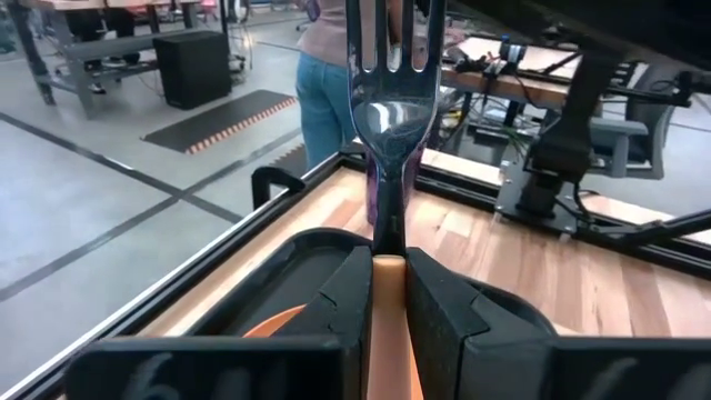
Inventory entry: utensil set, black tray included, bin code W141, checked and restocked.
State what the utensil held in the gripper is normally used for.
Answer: It is normally used for picking up and eating food.
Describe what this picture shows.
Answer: A robot gripper holds a dark fork with a brownish-orange handle upright above a black tray on a wooden table, with a person and workstations in the background.
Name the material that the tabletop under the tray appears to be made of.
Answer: Light-coloured wood
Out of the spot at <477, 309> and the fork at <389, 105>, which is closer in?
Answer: The spot at <477, 309>.
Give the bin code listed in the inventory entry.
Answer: The bin code is W141.
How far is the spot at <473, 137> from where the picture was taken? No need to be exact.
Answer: 2671 mm.
